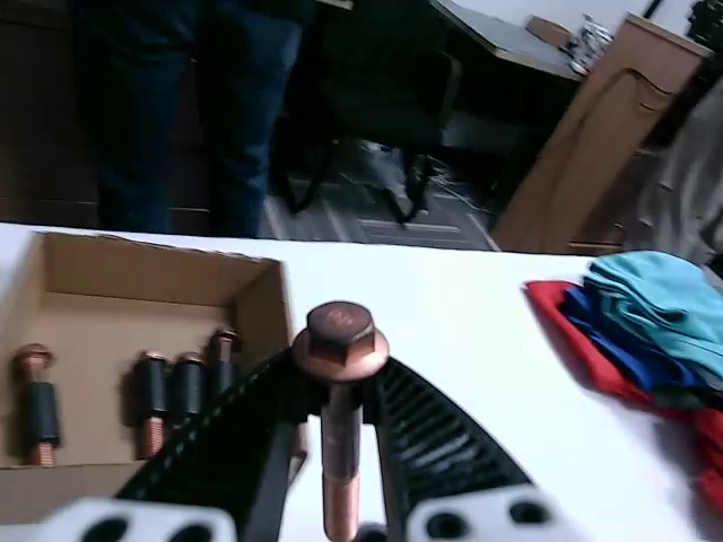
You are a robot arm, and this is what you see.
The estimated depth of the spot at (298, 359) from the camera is 11.9 centimetres.
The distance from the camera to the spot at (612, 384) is 43.4 centimetres.
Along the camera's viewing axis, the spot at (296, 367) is 11.9 centimetres out.
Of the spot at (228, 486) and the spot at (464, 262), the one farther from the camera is the spot at (464, 262).
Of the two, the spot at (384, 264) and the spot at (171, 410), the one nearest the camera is the spot at (171, 410).
